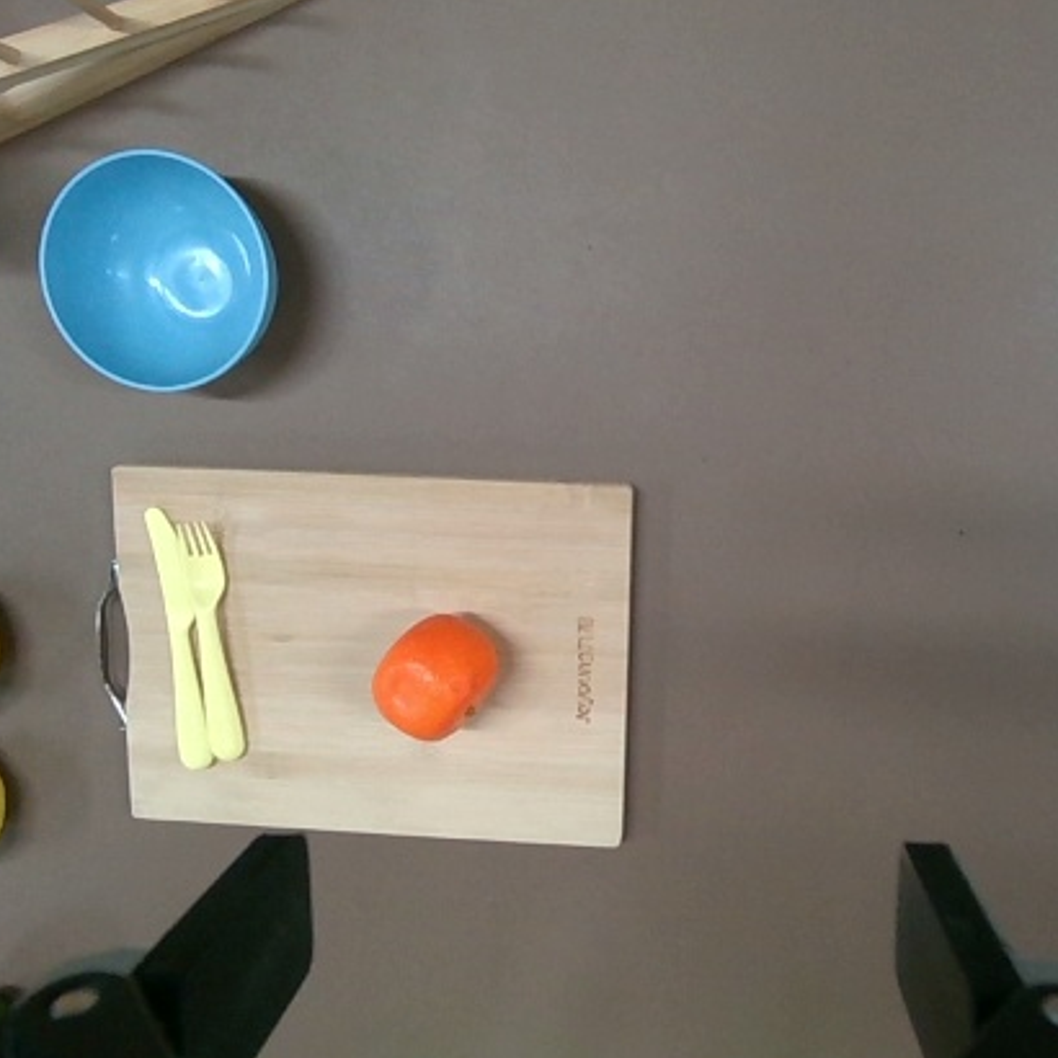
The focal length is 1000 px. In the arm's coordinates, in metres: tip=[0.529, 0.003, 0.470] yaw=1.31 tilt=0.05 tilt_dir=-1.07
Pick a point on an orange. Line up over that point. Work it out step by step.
Orange: pixel (439, 669)
Where the gripper would land: (679, 527)
Offset right in the image ≈ -0.135 m
Offset up in the image ≈ -0.070 m
Image right, in the arm's axes = (cos(yaw), sin(yaw)) = (cos(1.31), sin(1.31)) = (0.258, 0.966)
Image up, in the arm's axes = (-sin(yaw), cos(yaw)) = (-0.966, 0.258)
Move = offset right · image right + offset up · image up = -0.135 · (0.258, 0.966) + (-0.070) · (-0.966, 0.258) = (0.033, -0.148) m
Target = tip + move = (0.529, 0.003) + (0.033, -0.148) = (0.562, -0.145) m
Distance to move = √(0.033² + (-0.148)²) = 0.152 m
Already lined up (within 0.02 m)? 0.152 ≥ 0.02, so no
